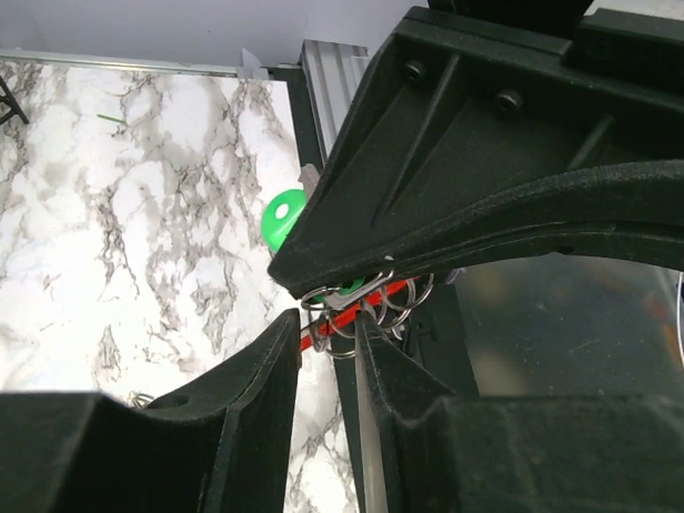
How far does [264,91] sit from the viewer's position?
1.778ft

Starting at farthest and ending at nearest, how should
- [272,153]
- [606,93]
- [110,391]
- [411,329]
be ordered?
[272,153] → [411,329] → [110,391] → [606,93]

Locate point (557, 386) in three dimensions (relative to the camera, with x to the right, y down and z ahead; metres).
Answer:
(0.259, 0.156, 0.512)

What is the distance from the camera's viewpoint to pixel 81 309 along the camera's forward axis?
1.292 feet

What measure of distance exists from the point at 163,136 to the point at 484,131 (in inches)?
17.60

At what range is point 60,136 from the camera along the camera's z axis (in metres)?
0.446

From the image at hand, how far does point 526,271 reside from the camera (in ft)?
1.844

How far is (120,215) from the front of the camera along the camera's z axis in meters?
0.435

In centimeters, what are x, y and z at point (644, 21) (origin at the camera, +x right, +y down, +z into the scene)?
(5.5, -4.3, 7.8)

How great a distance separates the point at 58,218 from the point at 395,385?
0.441 metres

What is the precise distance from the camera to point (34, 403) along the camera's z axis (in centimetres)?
3.4

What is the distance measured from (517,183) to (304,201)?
0.066m

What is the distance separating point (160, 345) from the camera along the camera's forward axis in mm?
402

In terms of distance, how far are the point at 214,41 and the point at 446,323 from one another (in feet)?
1.483

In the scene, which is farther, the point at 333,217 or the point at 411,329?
the point at 411,329

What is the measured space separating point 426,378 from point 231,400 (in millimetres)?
39

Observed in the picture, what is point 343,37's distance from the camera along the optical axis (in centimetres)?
58.6

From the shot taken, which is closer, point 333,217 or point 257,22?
point 333,217

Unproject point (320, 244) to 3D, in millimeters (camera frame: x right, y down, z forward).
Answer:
(-6, -3, 125)

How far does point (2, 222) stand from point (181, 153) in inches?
7.01

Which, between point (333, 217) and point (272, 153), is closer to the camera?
point (333, 217)

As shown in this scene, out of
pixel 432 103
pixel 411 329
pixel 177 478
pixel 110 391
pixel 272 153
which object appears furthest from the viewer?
pixel 272 153

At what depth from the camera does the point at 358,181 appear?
0.412 ft
